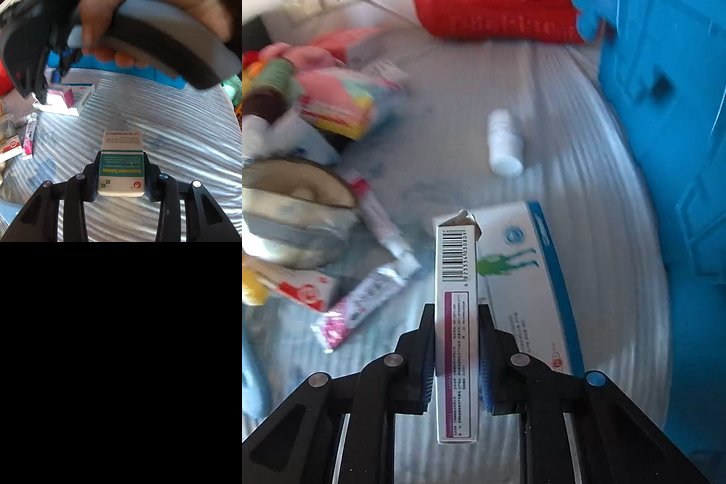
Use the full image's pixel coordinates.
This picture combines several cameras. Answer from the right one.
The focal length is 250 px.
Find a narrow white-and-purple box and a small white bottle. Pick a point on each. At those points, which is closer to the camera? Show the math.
Narrow white-and-purple box: at (455, 315), depth ≈ 10.3 cm
Small white bottle: at (503, 144), depth ≈ 16.9 cm
Comparison: 10.3 < 16.9
Closer to the camera: narrow white-and-purple box
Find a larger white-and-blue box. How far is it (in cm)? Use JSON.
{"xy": [525, 278], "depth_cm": 13.6}
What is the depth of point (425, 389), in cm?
7.3
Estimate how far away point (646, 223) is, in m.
0.156
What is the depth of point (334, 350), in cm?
14.3
